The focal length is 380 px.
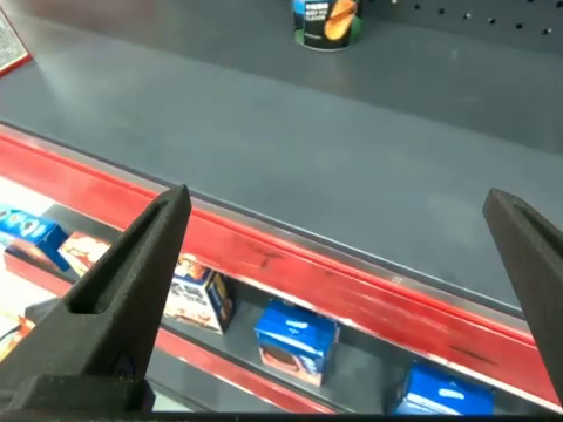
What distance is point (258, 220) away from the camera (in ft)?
0.808

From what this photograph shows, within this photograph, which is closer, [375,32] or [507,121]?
[507,121]

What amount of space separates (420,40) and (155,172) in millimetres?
281

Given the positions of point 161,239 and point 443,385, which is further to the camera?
point 443,385

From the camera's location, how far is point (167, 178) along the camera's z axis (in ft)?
0.875

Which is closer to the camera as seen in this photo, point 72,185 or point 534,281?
point 534,281

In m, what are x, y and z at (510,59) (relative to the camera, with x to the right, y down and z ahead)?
(0.218, -0.145, 0.346)

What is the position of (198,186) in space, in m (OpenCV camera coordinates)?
(-0.054, -0.016, 0.262)

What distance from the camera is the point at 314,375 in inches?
20.22

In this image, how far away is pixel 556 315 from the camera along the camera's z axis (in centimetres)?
8.2

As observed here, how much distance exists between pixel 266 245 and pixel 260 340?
0.293 metres

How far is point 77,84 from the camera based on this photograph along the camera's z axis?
0.333m

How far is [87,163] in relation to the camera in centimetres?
28.1

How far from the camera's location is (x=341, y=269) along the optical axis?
229 millimetres

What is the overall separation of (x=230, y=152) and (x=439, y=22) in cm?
26.0

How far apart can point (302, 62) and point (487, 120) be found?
167mm

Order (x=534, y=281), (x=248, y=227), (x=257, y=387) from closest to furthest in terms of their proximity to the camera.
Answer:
1. (x=534, y=281)
2. (x=248, y=227)
3. (x=257, y=387)

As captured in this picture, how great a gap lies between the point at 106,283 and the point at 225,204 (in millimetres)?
167

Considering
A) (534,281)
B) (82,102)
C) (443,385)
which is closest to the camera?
(534,281)

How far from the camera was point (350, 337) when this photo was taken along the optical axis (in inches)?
22.42

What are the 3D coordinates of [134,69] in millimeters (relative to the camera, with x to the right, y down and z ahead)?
(-126, -123, 343)

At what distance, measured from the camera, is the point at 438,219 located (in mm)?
243

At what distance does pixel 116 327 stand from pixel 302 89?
0.920ft
